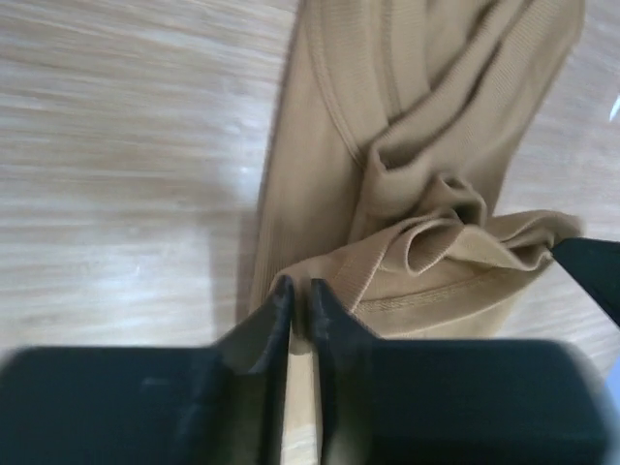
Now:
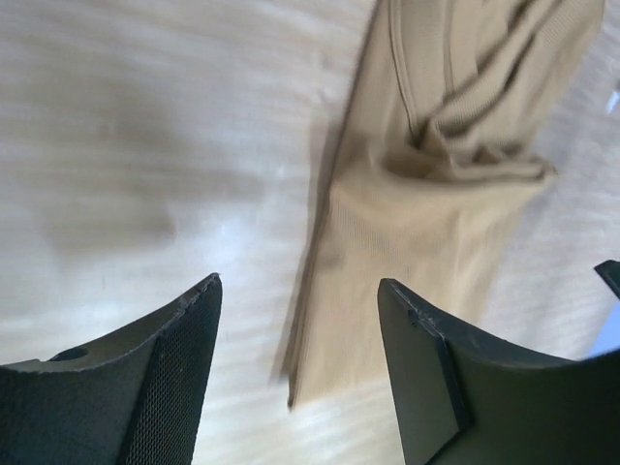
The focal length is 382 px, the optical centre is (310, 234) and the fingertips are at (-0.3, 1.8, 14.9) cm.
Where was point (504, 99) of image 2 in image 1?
[467, 115]
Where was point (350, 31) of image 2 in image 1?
[265, 55]
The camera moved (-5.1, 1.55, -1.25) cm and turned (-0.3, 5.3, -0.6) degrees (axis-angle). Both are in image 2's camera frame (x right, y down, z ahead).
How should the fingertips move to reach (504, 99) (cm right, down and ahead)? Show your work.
Match in image 1: (467, 115)
Lens distortion: small
Without the rotation = (467, 115) rotated by (0.3, -5.3, 0.6) degrees = (429, 118)
Shift in x = 429 - 504 = -75 px
Pixels from centre = 429 - 310 = 119 px
Depth = (focal length * move right - pixels from centre * move ahead) / shift = (382 * (-5.1) - 119 * (-1.25)) / (-75) = (-1948.2 - (-148.75)) / (-75) = -1799.45 / (-75) = 24.0 cm
Right of the camera ≈ 12.3 cm
Down from the camera ≈ -8.6 cm
From the fingertips = (right, down, depth) - fingertips = (12.3, -8.6, 24.0) - (-0.3, 1.8, 14.9) = (12.6, -10.4, 9.1) cm
Would closing now pinch that exact spot? no
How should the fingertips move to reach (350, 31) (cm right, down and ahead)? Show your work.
Match in image 1: (265, 55)
Lens distortion: small
Without the rotation = (265, 55) rotated by (0.3, -5.3, 0.6) degrees = (230, 49)
Shift in x = 230 - 350 = -120 px
Pixels from centre = 230 - 310 = -80 px
Depth = (focal length * move right - pixels from centre * move ahead) / shift = (382 * (-5.1) - (-80) * (-1.25)) / (-120) = (-1948.2 - 100) / (-120) = -2048.2 / (-120) = 17.1 cm
Right of the camera = (x - centre x) * depth / focal length = (350 - 310) * 17.1 / 382 = 1.8 cm
Down from the camera = (y - centre y) * depth / focal length = (31 - 234) * 17.1 / 382 = -9.1 cm
From the fingertips = (right, down, depth) - fingertips = (1.8, -9.1, 17.1) - (-0.3, 1.8, 14.9) = (2.1, -10.9, 2.2) cm
Would closing now pinch that exact spot? no
